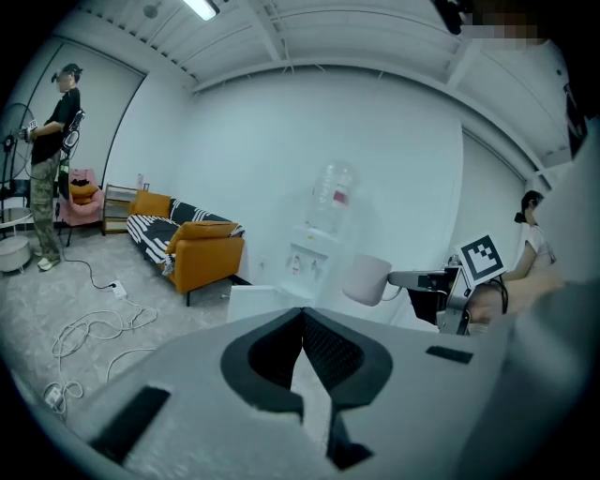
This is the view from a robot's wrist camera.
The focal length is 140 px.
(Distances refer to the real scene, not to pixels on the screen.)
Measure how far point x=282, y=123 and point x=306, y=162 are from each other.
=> About 0.57 m.
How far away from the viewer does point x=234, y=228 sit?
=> About 1.28 m.
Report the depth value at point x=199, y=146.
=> About 1.56 m.
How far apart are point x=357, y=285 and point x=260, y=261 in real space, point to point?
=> About 1.24 m.
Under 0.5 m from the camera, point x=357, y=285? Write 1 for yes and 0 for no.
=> 1
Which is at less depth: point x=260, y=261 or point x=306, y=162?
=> Point x=306, y=162.
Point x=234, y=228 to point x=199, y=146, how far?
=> About 1.51 m.
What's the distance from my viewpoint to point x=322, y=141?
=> About 1.12 m.
